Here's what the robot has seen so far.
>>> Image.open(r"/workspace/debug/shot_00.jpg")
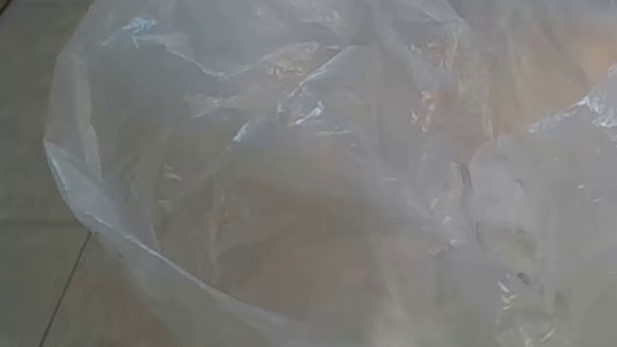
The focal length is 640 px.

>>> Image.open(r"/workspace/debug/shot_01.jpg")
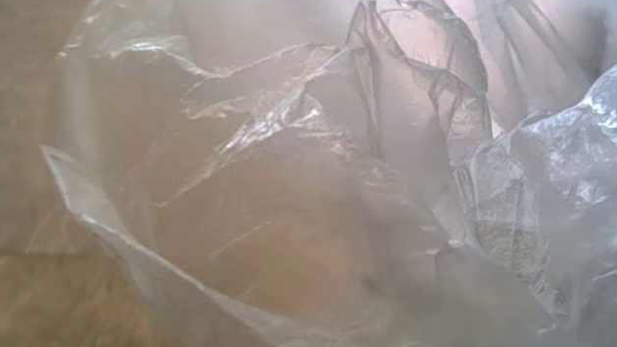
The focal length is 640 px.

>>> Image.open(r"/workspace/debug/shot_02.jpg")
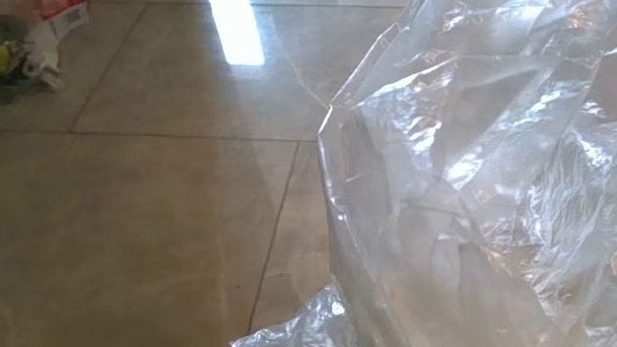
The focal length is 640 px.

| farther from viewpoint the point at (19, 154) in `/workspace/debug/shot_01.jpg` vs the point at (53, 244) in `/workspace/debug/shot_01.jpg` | The point at (19, 154) in `/workspace/debug/shot_01.jpg`. |
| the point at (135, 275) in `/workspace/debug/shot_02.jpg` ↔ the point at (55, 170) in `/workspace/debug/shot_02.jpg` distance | 287 mm. |
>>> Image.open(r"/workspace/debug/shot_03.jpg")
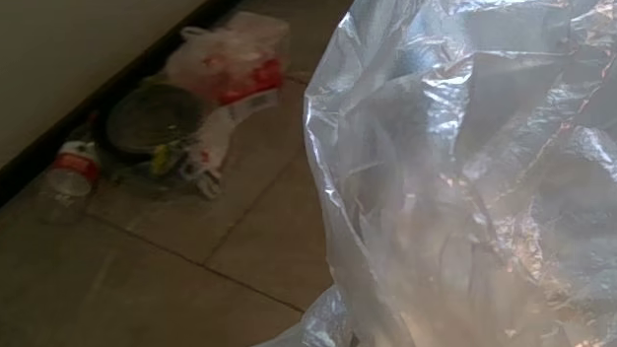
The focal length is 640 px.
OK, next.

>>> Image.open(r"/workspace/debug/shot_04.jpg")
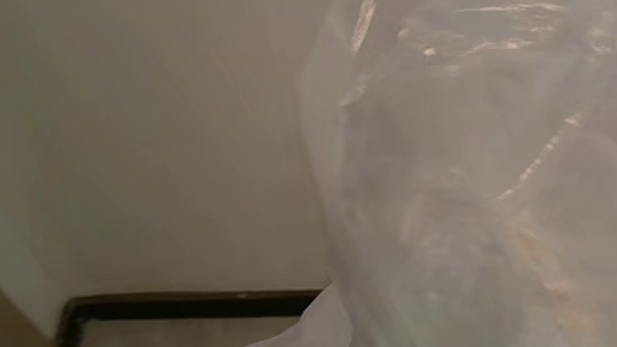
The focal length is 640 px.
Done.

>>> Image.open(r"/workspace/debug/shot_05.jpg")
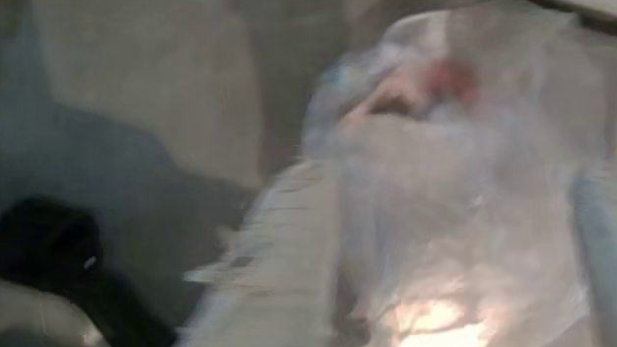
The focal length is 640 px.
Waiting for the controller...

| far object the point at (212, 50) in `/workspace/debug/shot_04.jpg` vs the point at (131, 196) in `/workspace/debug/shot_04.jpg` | The point at (131, 196) in `/workspace/debug/shot_04.jpg`. |
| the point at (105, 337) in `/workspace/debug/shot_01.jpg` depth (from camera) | 854 mm. |
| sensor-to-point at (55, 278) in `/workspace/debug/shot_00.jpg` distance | 918 mm. |
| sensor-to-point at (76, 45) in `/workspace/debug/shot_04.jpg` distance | 574 mm. |
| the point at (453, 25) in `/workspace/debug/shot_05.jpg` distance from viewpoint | 641 mm. |
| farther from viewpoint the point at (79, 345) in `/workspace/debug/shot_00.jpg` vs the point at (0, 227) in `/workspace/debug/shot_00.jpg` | The point at (0, 227) in `/workspace/debug/shot_00.jpg`. |
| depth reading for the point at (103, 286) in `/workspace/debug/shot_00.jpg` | 894 mm. |
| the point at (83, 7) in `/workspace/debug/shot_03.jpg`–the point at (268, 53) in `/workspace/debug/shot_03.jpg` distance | 308 mm. |
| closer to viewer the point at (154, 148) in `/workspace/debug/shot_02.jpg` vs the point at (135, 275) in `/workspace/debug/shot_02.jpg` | The point at (135, 275) in `/workspace/debug/shot_02.jpg`. |
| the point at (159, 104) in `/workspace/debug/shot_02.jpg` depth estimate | 1191 mm. |
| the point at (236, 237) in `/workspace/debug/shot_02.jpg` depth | 944 mm. |
